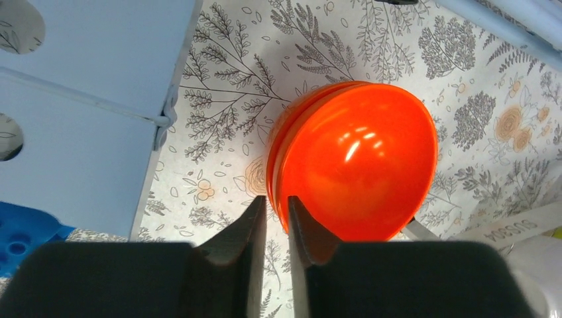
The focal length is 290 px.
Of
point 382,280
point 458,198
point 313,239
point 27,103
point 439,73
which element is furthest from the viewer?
point 458,198

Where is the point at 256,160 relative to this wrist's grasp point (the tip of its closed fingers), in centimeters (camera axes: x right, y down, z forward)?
(-1.9, -2.0, 8.0)

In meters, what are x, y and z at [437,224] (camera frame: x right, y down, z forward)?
(0.187, 0.075, 0.342)

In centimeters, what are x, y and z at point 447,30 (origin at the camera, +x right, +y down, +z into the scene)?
(14.5, -11.6, 24.7)

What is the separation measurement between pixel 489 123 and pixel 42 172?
38.2 cm

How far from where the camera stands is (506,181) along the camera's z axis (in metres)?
0.360

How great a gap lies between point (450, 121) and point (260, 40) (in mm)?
213

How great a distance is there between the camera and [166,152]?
203 millimetres

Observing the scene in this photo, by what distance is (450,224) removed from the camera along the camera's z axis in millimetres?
351

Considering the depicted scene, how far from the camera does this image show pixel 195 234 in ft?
0.766

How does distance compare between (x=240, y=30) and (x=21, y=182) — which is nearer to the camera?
(x=21, y=182)

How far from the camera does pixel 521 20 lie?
20.0cm

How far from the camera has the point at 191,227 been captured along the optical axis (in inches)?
9.06

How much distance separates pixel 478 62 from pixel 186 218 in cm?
30.5

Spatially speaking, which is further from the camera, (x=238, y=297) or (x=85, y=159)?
(x=85, y=159)

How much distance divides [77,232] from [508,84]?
1.373ft

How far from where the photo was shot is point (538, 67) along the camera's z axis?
1.004ft

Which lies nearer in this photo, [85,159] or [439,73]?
[85,159]

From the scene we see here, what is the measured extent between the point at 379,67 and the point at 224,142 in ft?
0.467

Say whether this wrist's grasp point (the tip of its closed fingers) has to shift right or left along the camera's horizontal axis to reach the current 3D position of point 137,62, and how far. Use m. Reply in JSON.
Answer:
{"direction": "left", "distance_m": 0.040}

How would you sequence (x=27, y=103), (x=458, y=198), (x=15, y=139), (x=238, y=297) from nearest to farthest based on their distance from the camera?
(x=238, y=297)
(x=27, y=103)
(x=15, y=139)
(x=458, y=198)

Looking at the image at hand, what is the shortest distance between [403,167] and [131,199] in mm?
162

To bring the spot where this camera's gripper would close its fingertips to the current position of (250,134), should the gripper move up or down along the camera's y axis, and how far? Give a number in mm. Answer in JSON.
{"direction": "up", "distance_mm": 40}

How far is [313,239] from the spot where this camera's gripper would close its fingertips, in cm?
6.5

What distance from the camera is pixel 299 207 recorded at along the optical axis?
0.121 meters

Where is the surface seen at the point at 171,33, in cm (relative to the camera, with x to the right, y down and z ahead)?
(-3.2, -3.7, 8.2)

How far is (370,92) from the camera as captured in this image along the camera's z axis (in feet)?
0.512
